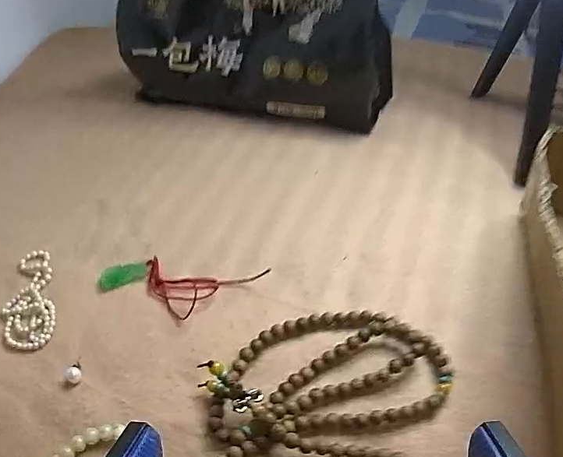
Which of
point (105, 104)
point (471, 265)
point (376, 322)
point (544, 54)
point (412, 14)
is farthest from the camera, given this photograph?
point (412, 14)

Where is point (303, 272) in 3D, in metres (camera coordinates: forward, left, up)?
(0.259, -0.012, -0.024)

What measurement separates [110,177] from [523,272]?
0.290 meters

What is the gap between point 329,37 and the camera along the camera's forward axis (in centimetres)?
32.3

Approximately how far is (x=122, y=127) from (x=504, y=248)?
32.1 centimetres

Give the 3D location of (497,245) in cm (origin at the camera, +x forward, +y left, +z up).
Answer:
(26.2, -12.7, -0.7)

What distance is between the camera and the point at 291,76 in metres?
0.349

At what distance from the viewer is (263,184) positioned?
0.319 meters

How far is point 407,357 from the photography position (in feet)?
0.668

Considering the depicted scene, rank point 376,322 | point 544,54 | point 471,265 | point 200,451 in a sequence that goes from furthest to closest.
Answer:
point 544,54
point 471,265
point 376,322
point 200,451

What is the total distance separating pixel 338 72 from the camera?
0.332m

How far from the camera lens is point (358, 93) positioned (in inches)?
13.21

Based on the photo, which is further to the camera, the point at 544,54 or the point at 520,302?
the point at 544,54

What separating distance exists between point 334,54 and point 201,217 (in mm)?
149

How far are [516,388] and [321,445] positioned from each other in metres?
0.095

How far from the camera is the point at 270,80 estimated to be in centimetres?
36.0

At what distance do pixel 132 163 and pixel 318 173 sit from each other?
143 millimetres

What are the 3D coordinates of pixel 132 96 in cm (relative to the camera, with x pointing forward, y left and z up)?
(44.5, 14.6, 13.2)

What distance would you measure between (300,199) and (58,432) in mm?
197

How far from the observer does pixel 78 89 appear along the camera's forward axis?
477mm

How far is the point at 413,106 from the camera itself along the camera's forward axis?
1.272ft

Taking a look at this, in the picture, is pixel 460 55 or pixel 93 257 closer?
pixel 93 257

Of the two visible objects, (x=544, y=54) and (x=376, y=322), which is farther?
(x=544, y=54)
